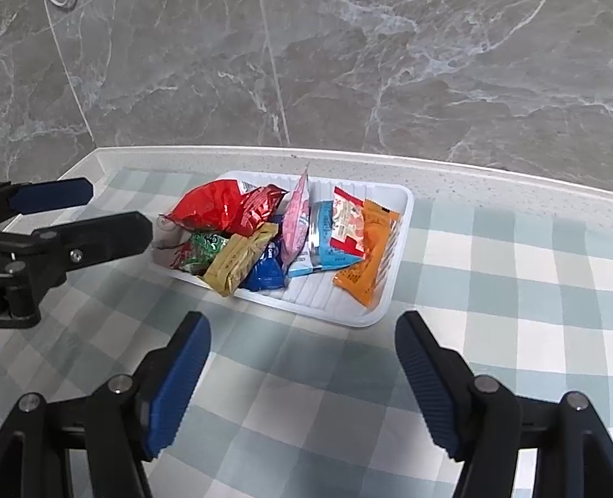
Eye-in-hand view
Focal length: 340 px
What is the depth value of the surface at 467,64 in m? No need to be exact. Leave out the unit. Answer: 0.29
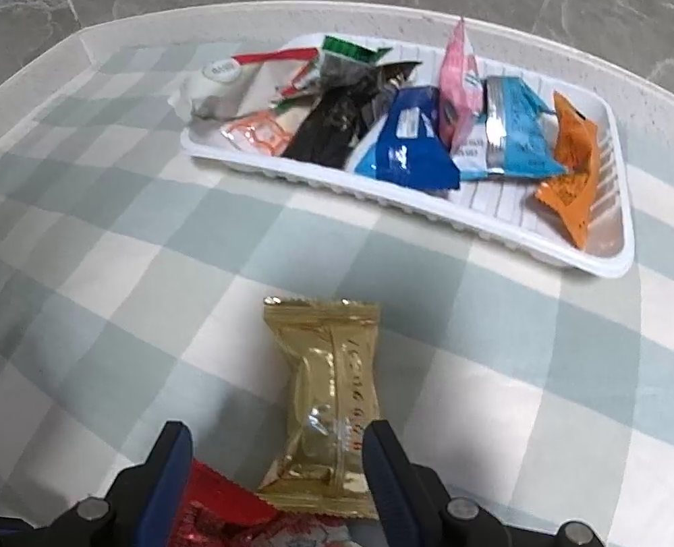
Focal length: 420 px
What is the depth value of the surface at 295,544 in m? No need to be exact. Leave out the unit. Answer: 0.12
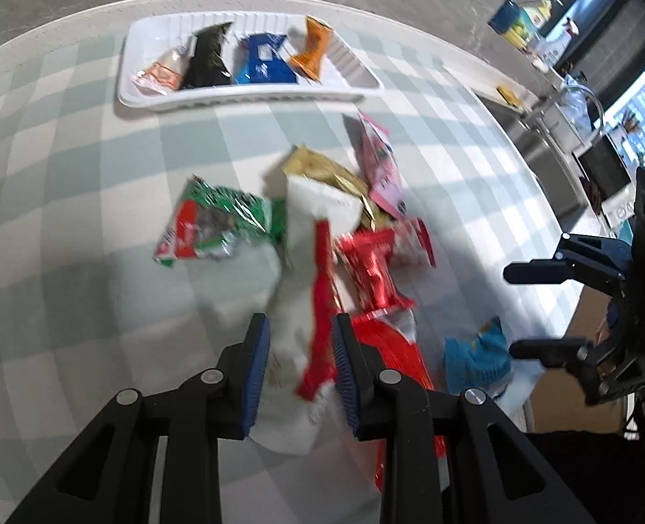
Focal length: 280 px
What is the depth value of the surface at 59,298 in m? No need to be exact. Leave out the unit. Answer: 0.12
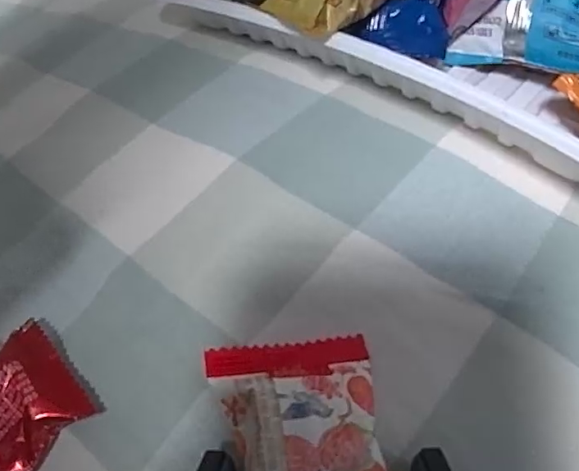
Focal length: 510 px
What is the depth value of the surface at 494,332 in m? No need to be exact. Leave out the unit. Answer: 0.14
